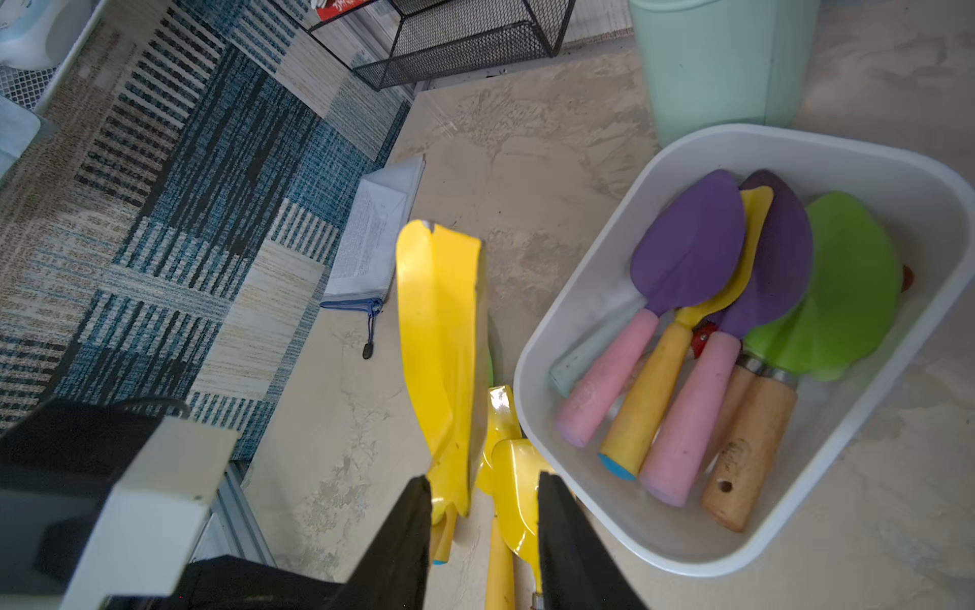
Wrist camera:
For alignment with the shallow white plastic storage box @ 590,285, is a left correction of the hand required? no
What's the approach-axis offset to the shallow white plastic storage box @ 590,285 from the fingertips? 0.190 meters
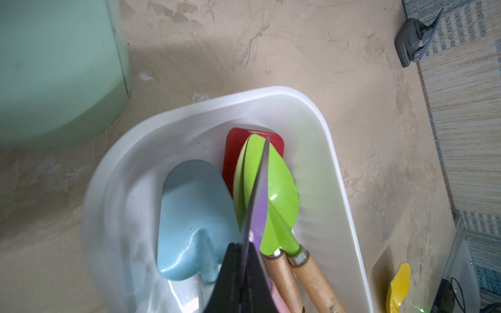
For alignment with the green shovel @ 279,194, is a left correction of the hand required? no
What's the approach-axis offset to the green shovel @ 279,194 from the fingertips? 0.069 meters
